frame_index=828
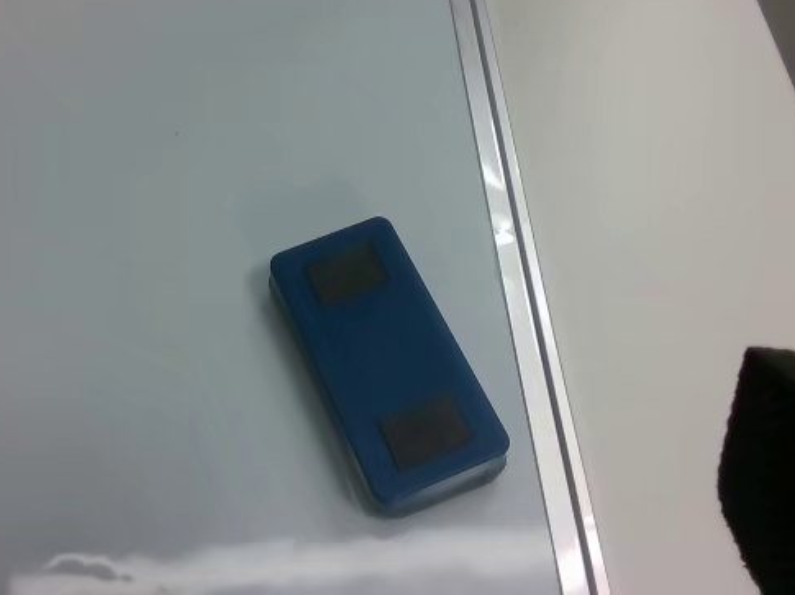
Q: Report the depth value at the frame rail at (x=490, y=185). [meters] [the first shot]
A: 0.466 m
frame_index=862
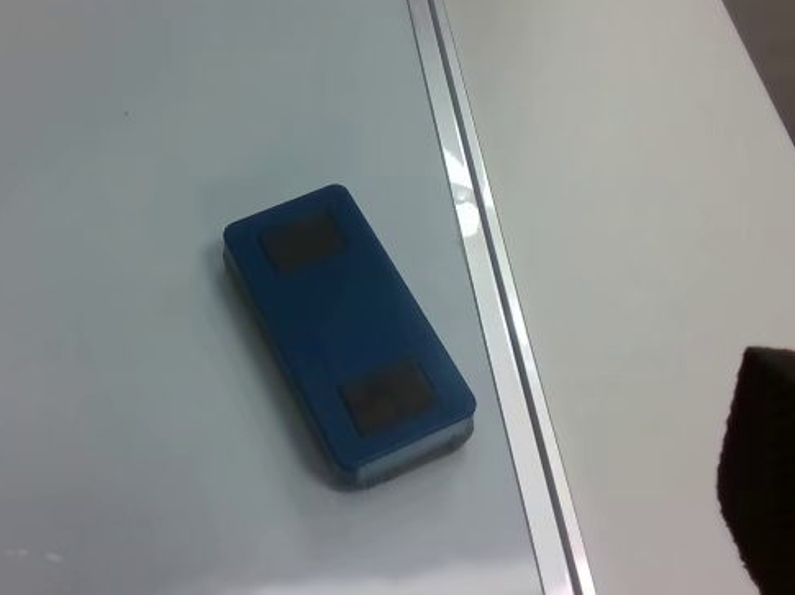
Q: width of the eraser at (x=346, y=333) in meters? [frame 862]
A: 0.057 m
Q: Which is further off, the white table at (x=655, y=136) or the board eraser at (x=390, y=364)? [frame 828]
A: The white table
